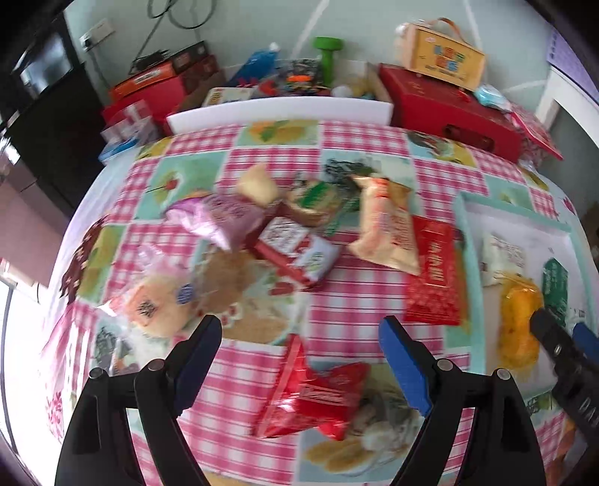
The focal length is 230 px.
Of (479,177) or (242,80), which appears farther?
(242,80)

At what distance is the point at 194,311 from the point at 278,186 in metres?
0.16

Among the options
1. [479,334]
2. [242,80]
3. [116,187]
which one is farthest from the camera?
[242,80]

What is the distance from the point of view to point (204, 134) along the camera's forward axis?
1.016ft

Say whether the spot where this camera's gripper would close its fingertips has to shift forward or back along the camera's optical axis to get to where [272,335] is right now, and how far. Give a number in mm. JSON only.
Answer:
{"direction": "forward", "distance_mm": 51}

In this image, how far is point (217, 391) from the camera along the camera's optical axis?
6.32 inches

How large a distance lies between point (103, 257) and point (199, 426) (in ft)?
0.80

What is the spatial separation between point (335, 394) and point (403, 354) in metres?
0.06

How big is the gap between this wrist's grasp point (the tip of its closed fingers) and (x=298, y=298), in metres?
0.06

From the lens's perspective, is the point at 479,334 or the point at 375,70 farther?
the point at 375,70

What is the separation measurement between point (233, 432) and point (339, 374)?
105mm

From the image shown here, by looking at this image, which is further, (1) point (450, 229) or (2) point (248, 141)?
(2) point (248, 141)

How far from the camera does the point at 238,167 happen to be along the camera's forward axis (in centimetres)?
27.0

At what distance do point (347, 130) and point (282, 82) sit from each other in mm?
285

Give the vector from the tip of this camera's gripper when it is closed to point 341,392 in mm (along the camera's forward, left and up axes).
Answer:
(-11, -26, -46)

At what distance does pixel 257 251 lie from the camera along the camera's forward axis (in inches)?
7.74

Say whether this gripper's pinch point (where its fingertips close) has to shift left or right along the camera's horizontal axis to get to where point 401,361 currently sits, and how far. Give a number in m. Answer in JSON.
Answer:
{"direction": "right", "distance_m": 0.044}

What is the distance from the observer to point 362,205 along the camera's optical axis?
0.22 m

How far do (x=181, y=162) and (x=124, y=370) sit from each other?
0.28m

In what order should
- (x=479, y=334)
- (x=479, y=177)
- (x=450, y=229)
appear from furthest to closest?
(x=479, y=177) → (x=450, y=229) → (x=479, y=334)

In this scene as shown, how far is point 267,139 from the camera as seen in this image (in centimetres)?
28.8

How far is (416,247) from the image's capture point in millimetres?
199

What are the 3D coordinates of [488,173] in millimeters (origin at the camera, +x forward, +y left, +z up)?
(245, -291, 129)

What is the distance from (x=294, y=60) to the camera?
1.344ft

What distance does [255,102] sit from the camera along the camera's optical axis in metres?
0.31

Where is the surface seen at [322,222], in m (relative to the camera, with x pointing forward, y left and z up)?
(0.209, -0.022, 0.032)

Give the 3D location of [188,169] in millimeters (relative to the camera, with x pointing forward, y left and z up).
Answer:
(277, 153, 123)
